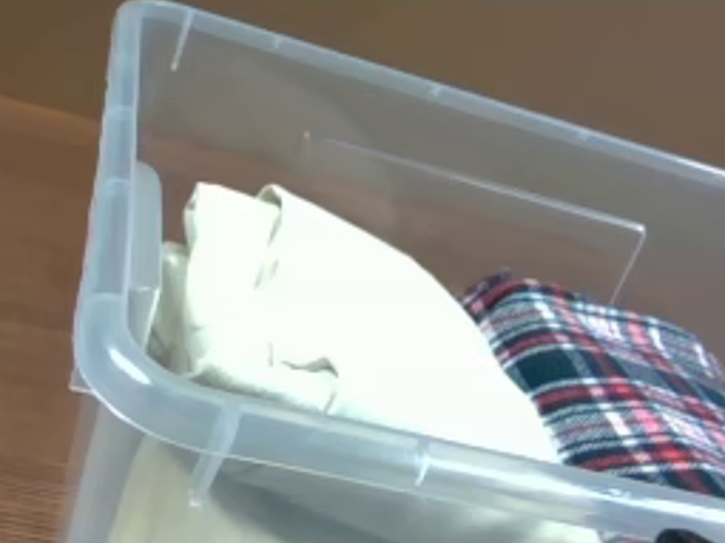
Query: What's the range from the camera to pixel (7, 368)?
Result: About 0.360 meters.
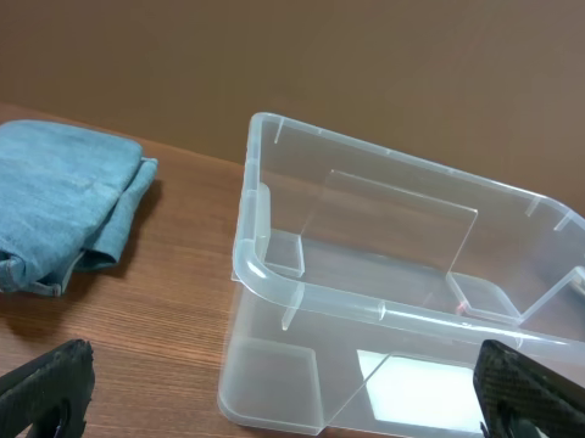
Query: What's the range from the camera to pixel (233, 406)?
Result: About 0.250 meters.
